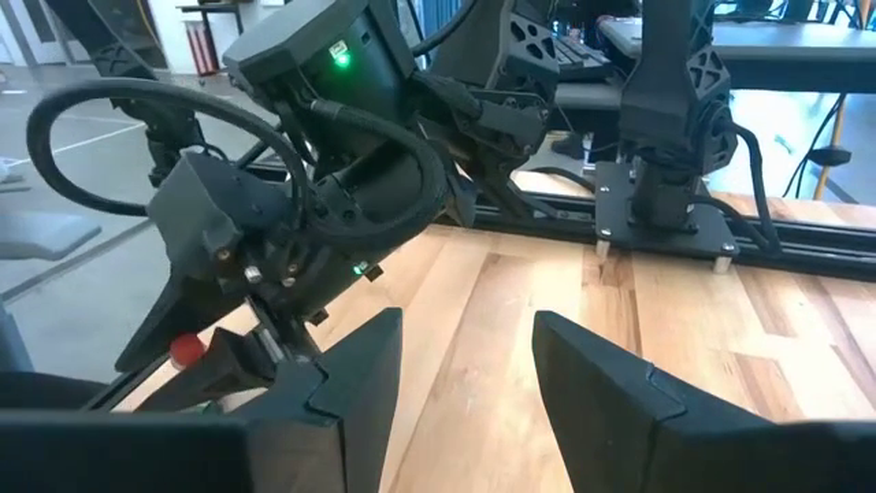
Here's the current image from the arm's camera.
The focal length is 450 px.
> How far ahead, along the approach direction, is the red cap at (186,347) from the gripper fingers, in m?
~0.117 meters
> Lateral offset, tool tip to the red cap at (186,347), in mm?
150 millimeters to the left
